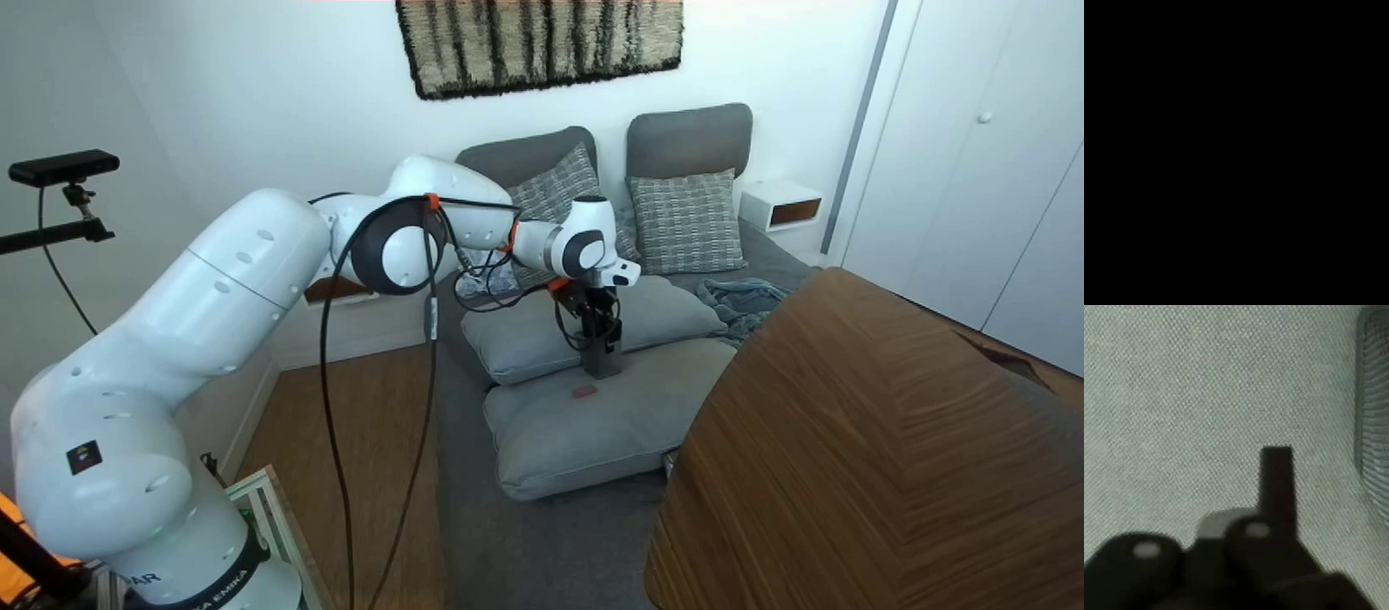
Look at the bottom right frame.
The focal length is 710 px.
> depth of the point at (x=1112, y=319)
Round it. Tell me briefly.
It's roughly 25 centimetres from the lens.
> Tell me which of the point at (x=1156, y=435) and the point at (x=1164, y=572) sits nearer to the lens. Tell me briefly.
The point at (x=1164, y=572) sits closer.
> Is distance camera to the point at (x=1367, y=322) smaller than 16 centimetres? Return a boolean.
False
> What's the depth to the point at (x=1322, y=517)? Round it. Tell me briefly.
Around 28 centimetres.
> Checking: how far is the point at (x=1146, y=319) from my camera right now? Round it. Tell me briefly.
Its depth is about 24 centimetres.
